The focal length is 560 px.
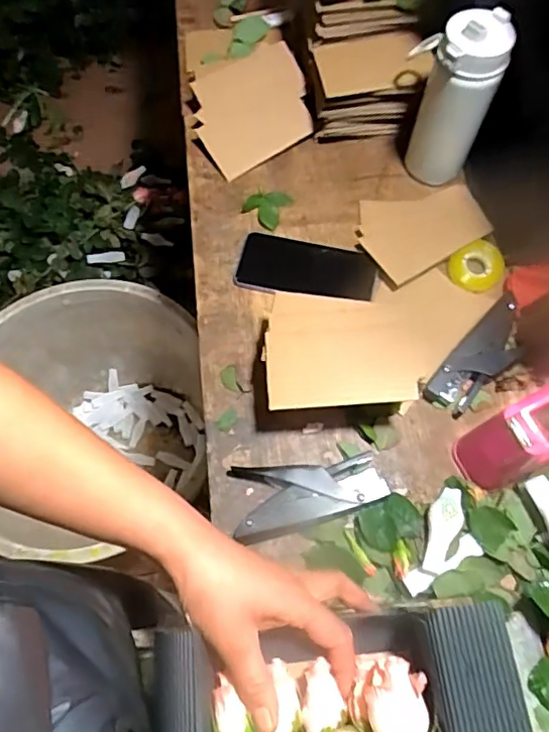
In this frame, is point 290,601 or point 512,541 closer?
point 290,601

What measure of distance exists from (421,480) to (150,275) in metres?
1.006

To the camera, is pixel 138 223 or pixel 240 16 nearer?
pixel 240 16

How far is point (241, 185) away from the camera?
703 millimetres

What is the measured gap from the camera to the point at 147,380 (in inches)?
55.68

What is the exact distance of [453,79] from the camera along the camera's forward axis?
573mm

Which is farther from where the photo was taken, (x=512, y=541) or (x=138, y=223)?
(x=138, y=223)

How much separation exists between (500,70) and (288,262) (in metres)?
0.289

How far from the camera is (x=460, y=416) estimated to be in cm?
58.9

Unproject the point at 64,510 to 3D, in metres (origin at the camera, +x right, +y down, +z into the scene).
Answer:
(-0.136, 0.094, 0.364)

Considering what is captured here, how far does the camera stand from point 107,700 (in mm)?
335

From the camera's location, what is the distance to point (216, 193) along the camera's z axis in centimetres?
70.2

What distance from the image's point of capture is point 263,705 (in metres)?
0.362

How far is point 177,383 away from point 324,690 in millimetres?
1065

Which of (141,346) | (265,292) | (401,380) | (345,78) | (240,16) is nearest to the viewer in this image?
(401,380)

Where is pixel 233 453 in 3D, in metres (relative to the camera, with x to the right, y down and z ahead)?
(-0.042, 0.090, 0.580)

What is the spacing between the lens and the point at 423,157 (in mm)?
683

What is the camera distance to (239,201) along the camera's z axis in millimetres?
697

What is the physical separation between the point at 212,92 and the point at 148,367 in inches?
30.31

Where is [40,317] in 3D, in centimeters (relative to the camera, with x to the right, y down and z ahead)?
(-49.1, -10.3, 118.4)

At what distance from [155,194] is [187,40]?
2.064 feet

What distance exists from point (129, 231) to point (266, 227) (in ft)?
2.561

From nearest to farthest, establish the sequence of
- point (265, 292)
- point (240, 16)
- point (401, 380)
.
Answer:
point (401, 380) → point (265, 292) → point (240, 16)
